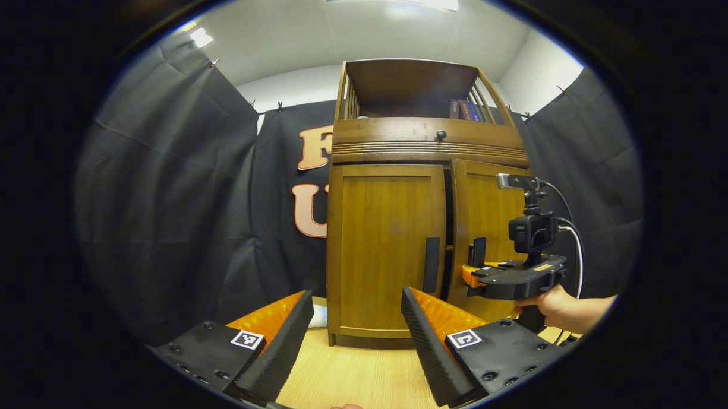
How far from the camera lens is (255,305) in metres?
0.78

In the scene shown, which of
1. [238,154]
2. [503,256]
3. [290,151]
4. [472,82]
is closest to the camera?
[503,256]

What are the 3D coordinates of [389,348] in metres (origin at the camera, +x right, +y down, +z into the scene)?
(0.087, 0.512, 0.430)

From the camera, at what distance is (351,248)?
0.43 m

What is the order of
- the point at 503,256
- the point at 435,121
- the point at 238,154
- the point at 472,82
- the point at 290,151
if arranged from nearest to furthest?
the point at 503,256 < the point at 435,121 < the point at 472,82 < the point at 238,154 < the point at 290,151

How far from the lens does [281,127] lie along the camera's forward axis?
1.14 meters

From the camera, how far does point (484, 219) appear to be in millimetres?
398

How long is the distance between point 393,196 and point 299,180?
77.7 cm

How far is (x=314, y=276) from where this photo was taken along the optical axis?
3.383ft

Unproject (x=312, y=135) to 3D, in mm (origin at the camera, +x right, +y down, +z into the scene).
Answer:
(-321, -498, 1092)

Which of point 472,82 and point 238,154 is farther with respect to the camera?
point 238,154

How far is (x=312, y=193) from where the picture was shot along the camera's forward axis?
1033mm

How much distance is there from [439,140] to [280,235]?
3.340 ft

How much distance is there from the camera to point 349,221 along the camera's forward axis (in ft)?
1.44

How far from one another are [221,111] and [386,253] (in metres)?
1.12

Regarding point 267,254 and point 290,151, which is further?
point 290,151

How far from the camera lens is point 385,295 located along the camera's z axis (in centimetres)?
40.7

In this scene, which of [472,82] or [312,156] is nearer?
[472,82]

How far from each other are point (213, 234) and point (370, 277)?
76.8 centimetres

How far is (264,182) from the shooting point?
1.03m

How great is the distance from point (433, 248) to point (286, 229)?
91.6 cm

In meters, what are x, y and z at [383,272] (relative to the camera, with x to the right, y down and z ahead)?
(0.047, 0.178, 0.414)

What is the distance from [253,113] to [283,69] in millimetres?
973
